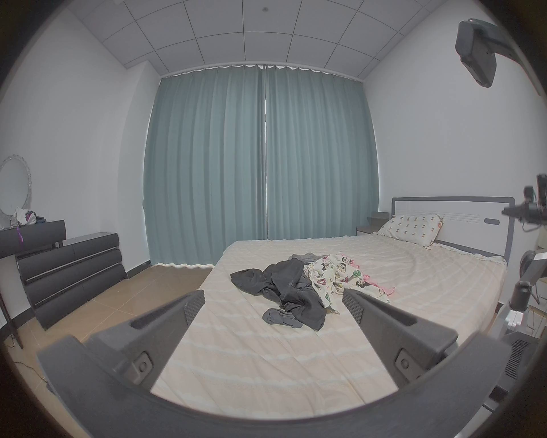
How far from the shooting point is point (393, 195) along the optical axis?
1.601 meters

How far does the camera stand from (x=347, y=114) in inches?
67.66

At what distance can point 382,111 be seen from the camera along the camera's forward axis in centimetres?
148.9

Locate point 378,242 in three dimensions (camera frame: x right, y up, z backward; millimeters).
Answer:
(1000, -223, -1198)

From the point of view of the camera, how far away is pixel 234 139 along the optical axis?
163.3cm

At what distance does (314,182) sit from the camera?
1767 millimetres

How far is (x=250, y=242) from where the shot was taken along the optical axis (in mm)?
1415

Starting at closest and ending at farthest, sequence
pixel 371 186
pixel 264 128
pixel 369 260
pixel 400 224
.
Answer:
1. pixel 369 260
2. pixel 400 224
3. pixel 264 128
4. pixel 371 186

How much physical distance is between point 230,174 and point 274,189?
54.8 cm

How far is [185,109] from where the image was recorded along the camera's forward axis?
5.014 feet

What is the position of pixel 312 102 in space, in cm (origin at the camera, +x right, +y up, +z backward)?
(55.6, 160.3, -167.0)

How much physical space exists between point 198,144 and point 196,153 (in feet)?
0.397

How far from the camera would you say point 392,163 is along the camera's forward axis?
5.053 ft

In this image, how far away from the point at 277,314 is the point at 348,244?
1.075m

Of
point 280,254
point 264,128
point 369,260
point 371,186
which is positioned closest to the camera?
point 369,260

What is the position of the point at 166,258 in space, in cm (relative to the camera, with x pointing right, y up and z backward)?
(-145.8, -54.0, -172.3)

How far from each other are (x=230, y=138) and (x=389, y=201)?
2231mm

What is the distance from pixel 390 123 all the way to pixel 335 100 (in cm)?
83.9

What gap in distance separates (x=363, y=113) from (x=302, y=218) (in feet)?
6.266

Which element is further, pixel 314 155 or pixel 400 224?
pixel 314 155

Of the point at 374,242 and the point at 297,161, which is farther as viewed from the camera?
the point at 297,161

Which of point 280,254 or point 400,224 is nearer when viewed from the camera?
point 280,254

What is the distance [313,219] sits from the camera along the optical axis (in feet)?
5.919
